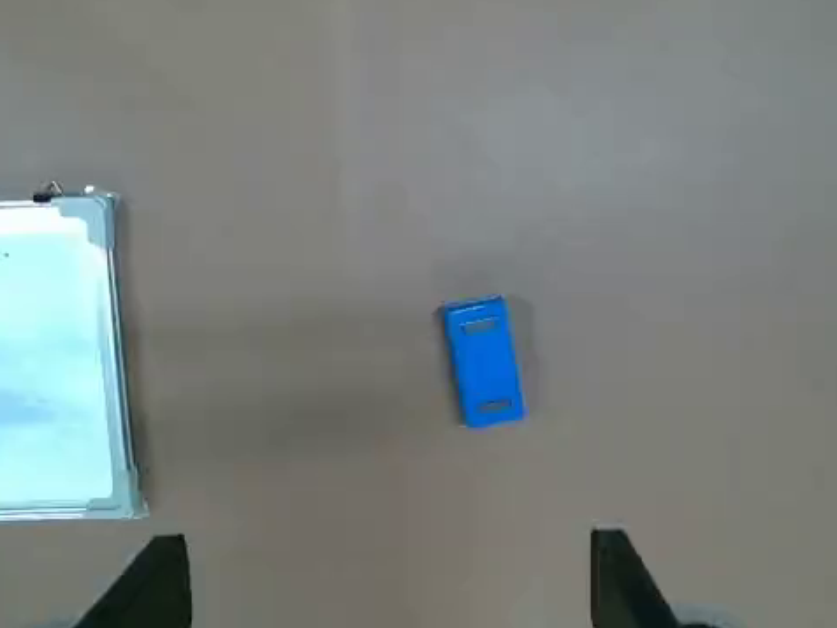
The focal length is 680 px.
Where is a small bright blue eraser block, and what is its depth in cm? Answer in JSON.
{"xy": [479, 333], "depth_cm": 58.6}
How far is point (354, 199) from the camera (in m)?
0.605
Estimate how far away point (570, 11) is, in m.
0.585
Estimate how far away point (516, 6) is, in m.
0.585
